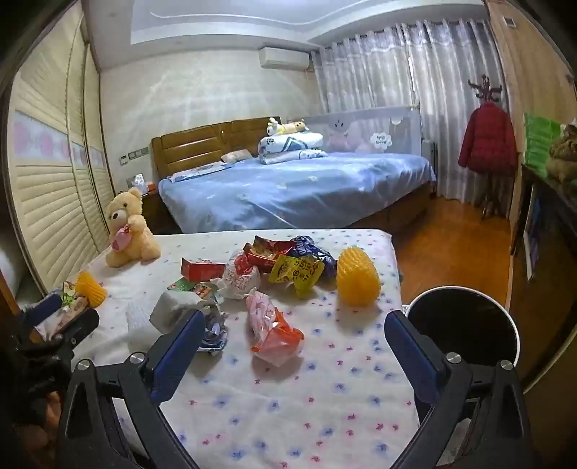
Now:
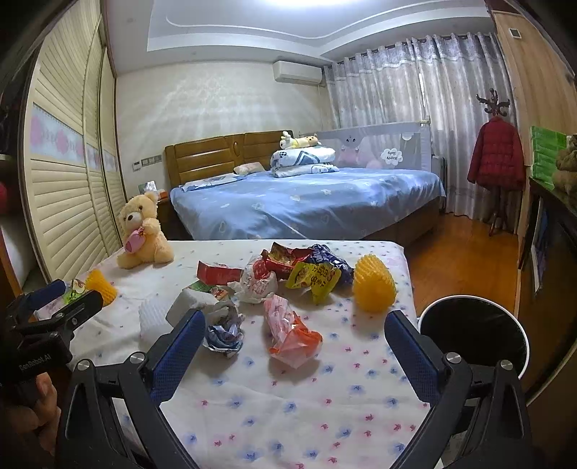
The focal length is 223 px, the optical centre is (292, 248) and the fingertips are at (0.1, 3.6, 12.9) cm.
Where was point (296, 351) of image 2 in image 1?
[278, 350]
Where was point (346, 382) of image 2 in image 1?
[329, 380]
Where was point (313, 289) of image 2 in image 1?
[296, 283]
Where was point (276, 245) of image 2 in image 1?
[258, 238]
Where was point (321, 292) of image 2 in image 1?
[304, 286]
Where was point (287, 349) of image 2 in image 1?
[269, 347]
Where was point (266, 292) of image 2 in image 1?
[249, 287]
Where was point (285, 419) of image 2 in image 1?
[269, 418]
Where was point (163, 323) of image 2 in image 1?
[148, 325]
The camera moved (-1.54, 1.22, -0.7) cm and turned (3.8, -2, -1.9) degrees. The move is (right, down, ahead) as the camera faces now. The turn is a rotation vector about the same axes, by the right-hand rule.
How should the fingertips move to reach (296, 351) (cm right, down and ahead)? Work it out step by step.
Same point in image 1: (278, 350)
Lens distortion: small
With the camera's turn undone = (278, 350) rotated by (-3.8, 2, 1.9) degrees = (282, 368)
Shift in y = 368 - 351 = 17 px
Pixels from centre = 368 - 248 = 120 px
Depth = (focal length * move down - pixels from centre * move ahead) / shift = (223 * 1.22 - 120 * (-0.7)) / 17 = (272.06 - (-84)) / 17 = 356.06 / 17 = 20.9 cm
Right of the camera ~ 0.4 cm
Down from the camera ~ 10.5 cm
Offset = (right, down, depth) - fingertips = (0.4, 10.5, 20.9) - (0.1, 3.6, 12.9) = (0.3, 6.9, 8.0) cm
Would the fingertips close on that exact spot? no
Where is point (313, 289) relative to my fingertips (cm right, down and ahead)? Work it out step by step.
Same point in image 1: (296, 283)
Lens distortion: small
With the camera's turn undone = (296, 283) rotated by (-3.8, 2, 1.9) degrees = (302, 299)
Shift in x = 302 - 313 = -11 px
Pixels from centre = 302 - 292 = 10 px
Depth = (focal length * move right - pixels from centre * move ahead) / shift = (223 * (-1.54) - 10 * (-0.7)) / (-11) = (-343.42 - (-7)) / (-11) = -336.42 / (-11) = 30.6 cm
Right of the camera ~ 3.0 cm
Down from the camera ~ 5.7 cm
Offset = (right, down, depth) - fingertips = (3.0, 5.7, 30.6) - (0.1, 3.6, 12.9) = (2.9, 2.1, 17.7) cm
Would the fingertips close on that exact spot? no
